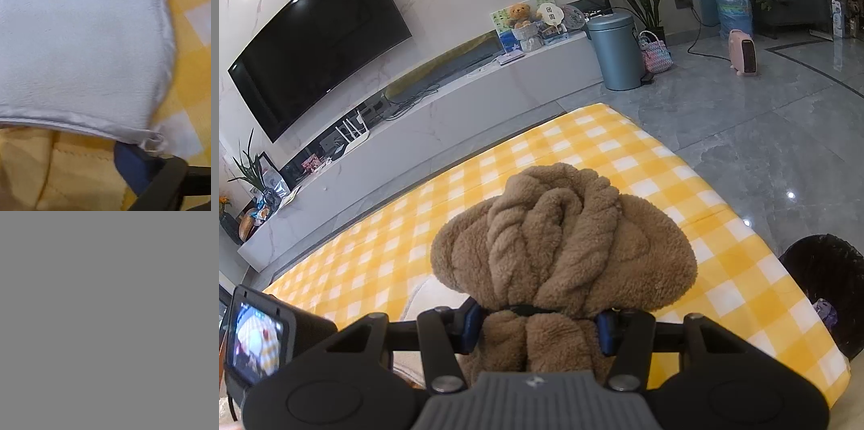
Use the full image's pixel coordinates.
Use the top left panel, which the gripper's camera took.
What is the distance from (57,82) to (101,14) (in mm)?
51

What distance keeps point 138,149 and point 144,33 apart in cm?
7.5

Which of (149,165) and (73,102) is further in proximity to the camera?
(73,102)

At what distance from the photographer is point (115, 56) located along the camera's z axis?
0.17 meters

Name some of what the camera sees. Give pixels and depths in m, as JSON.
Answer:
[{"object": "white mitt", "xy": [75, 45], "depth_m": 0.171}]

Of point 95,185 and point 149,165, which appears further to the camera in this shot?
point 95,185

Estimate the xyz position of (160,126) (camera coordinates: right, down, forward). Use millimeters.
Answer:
(31, 12, 162)

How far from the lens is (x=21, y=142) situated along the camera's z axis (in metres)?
0.16

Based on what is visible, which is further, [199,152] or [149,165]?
[199,152]

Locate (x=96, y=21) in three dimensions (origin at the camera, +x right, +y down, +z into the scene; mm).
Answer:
(-5, -52, 174)

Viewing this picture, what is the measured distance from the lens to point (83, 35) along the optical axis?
0.17 metres

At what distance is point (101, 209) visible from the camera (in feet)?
0.50

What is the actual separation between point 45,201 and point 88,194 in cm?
2.5

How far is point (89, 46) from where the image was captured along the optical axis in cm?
17.0

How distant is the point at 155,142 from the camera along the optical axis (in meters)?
0.15

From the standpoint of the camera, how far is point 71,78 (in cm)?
16.4

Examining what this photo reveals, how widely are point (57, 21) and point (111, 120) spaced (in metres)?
0.07

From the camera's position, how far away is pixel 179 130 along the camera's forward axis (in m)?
0.16
